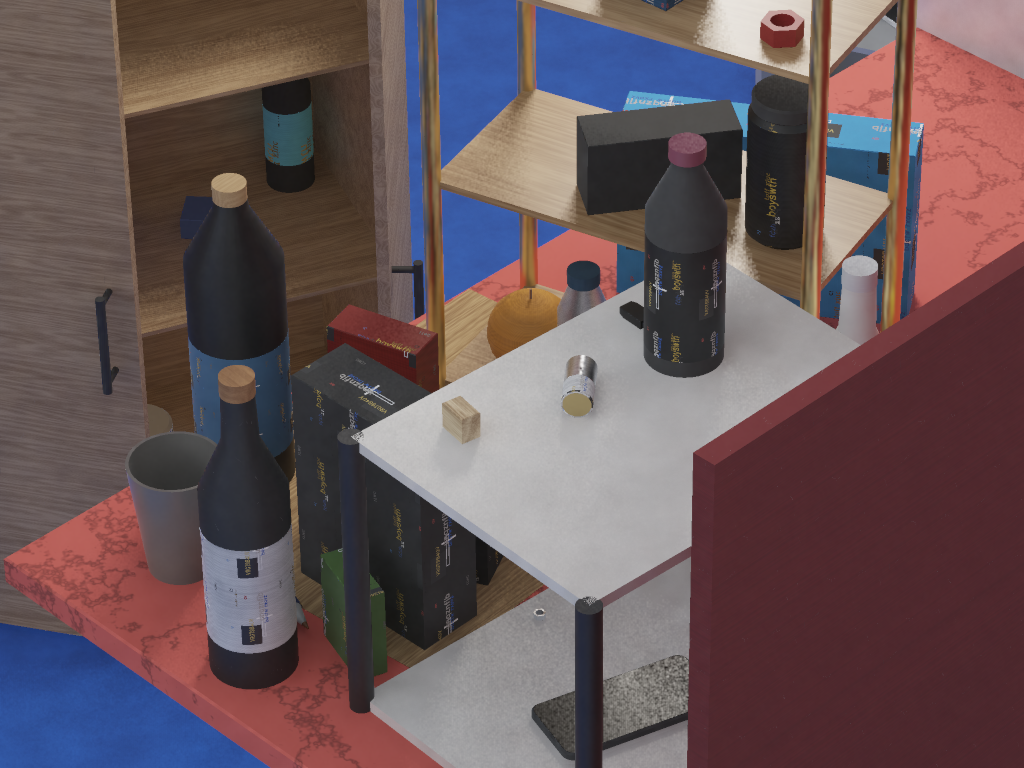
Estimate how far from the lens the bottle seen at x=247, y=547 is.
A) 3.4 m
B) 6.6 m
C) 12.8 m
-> A)
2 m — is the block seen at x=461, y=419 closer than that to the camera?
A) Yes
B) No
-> B)
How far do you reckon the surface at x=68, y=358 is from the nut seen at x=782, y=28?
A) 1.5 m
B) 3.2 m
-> A)
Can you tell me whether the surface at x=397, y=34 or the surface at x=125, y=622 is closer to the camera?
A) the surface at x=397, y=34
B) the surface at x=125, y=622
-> B)
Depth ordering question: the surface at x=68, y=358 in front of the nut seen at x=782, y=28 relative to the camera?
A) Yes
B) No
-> B)
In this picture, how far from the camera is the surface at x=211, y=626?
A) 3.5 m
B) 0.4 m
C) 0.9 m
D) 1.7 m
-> A)
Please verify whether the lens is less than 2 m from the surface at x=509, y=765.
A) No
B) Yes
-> A)
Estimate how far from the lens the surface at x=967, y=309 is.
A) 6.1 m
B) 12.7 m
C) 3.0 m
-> C)
